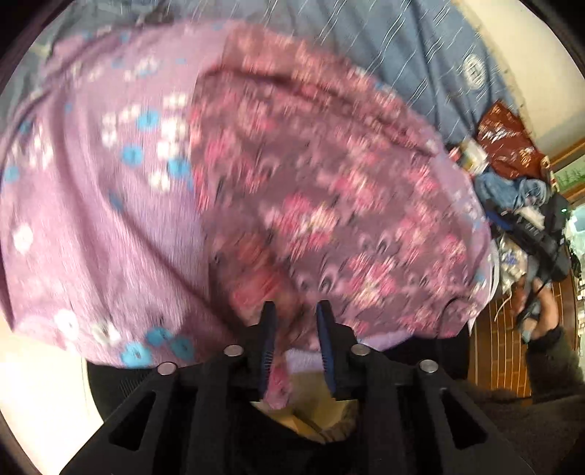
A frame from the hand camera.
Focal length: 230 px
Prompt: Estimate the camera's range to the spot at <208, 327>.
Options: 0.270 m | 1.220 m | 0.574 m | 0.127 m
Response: 0.127 m

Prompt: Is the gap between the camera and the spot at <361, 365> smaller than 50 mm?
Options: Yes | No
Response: No

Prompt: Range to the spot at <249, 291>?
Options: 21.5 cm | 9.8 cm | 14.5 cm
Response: 14.5 cm

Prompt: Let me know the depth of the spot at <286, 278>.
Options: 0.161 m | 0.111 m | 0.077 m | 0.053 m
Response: 0.161 m

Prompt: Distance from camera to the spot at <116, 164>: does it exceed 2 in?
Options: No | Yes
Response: Yes

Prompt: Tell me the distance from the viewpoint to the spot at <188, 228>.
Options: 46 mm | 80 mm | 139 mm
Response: 139 mm

